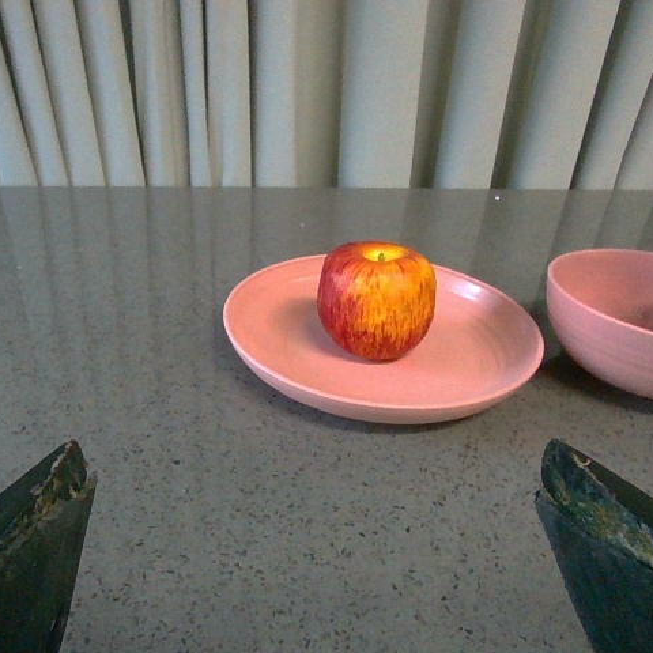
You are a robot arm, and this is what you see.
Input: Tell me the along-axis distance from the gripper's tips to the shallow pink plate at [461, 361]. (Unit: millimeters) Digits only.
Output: 204
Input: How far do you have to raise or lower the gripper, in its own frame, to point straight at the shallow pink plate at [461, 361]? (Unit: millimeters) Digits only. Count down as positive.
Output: 113
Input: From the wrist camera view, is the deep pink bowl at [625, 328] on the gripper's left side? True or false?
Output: false
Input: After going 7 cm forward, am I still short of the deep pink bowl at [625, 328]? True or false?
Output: true
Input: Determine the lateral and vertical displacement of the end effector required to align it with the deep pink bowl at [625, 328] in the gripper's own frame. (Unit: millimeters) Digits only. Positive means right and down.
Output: (175, 62)
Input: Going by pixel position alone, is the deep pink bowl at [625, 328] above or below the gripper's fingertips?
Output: above
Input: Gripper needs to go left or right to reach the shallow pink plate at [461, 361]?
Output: right
